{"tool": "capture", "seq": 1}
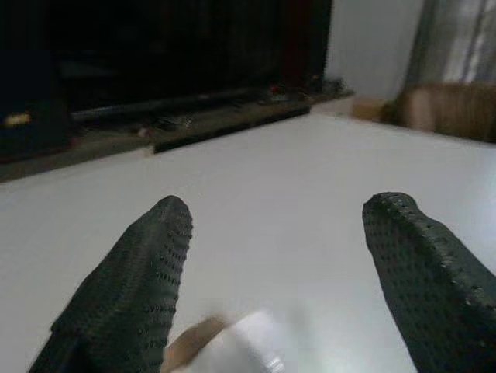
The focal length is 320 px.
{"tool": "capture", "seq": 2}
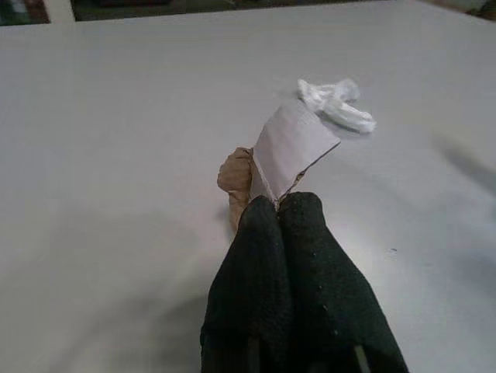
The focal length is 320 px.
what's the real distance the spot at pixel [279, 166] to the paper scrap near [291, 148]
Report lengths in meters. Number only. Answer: 0.008
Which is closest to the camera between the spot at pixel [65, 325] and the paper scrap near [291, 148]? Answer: paper scrap near [291, 148]
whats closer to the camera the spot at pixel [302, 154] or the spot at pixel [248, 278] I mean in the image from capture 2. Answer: spot at pixel [248, 278]
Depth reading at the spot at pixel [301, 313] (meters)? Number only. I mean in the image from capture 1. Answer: 0.256
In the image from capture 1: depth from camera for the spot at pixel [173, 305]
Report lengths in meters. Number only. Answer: 0.080
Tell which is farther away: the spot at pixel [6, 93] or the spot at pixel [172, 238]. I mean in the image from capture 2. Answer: spot at pixel [6, 93]
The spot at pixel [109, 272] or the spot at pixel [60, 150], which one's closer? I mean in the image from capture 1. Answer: spot at pixel [109, 272]
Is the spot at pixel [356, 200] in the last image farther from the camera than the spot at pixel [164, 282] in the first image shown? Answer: Yes
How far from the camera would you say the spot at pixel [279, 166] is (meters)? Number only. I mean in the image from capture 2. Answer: 0.108
